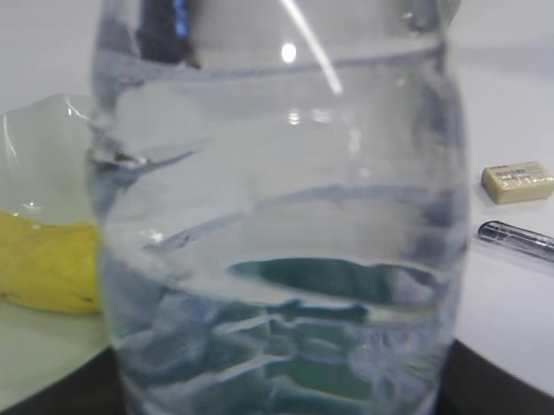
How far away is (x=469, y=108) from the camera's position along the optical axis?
0.33m

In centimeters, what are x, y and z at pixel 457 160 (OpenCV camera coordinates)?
(11.8, -2.2, 28.2)

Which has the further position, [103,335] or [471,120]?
[471,120]

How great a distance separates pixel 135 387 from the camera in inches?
2.73

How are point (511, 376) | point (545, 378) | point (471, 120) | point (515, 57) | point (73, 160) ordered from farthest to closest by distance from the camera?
point (515, 57)
point (471, 120)
point (73, 160)
point (545, 378)
point (511, 376)

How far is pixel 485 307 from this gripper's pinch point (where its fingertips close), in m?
0.12

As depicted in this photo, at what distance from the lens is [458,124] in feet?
1.02

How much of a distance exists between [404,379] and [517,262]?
161 mm

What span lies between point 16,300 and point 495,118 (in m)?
0.32

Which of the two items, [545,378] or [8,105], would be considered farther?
[8,105]

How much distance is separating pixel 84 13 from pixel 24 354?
51.0 cm

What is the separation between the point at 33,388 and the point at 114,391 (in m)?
0.15

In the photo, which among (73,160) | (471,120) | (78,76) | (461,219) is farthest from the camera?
(78,76)

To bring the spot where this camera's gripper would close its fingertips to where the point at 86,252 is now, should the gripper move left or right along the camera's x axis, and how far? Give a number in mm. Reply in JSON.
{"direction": "left", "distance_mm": 86}

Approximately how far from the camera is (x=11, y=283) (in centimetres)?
19.3

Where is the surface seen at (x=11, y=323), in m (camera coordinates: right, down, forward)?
(-0.127, 0.062, 0.205)

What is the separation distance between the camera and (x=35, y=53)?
18.79 inches

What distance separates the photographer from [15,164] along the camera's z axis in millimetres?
254

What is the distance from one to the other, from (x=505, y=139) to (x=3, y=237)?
1.000 feet

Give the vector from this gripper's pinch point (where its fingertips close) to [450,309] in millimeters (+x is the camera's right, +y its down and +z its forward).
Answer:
(77, 22, 78)

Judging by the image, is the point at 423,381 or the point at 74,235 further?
the point at 74,235

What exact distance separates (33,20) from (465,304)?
61.4 centimetres

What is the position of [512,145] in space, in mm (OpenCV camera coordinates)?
(157, -32, 289)

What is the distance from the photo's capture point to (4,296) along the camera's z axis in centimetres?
19.9

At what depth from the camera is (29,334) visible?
0.20 m

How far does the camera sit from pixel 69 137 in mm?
258

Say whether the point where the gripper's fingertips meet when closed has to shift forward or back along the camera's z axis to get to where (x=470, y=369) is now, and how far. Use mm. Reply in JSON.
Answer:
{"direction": "back", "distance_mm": 47}
